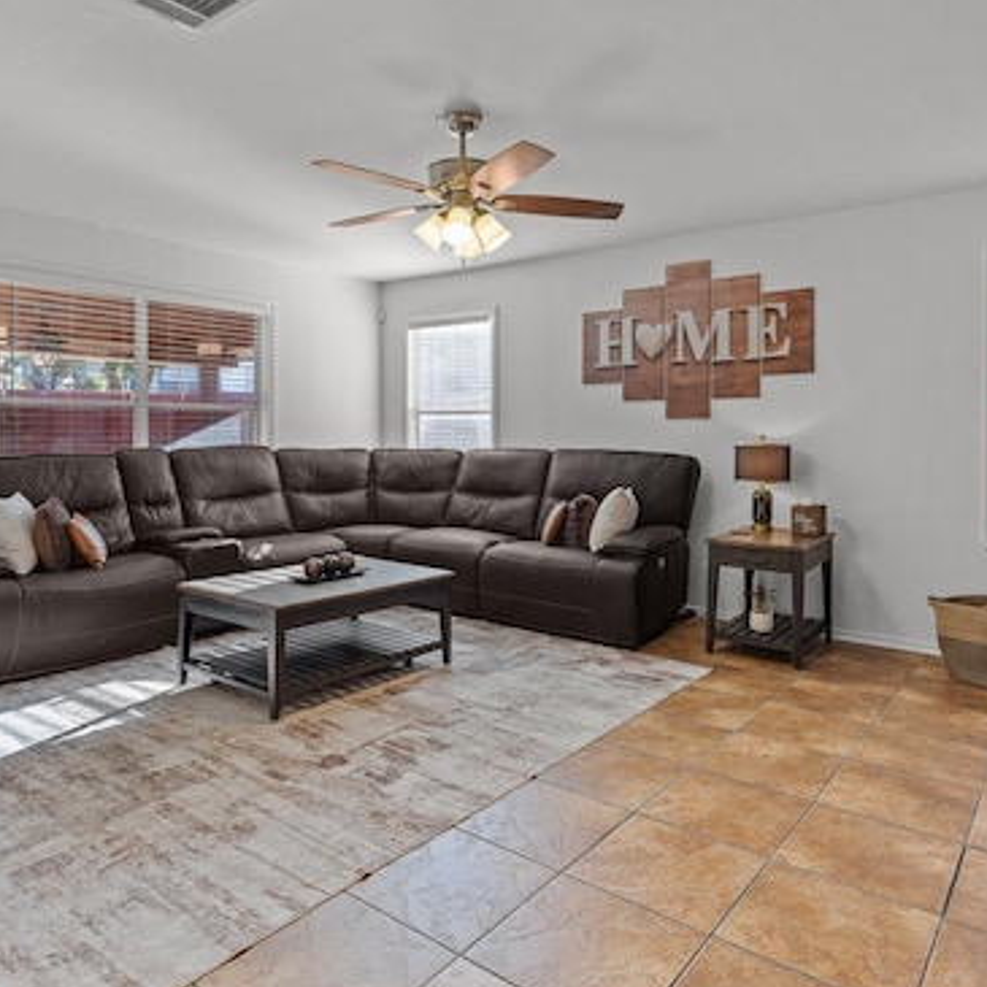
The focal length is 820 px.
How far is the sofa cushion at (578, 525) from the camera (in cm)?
515.6
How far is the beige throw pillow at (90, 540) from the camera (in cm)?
425.0
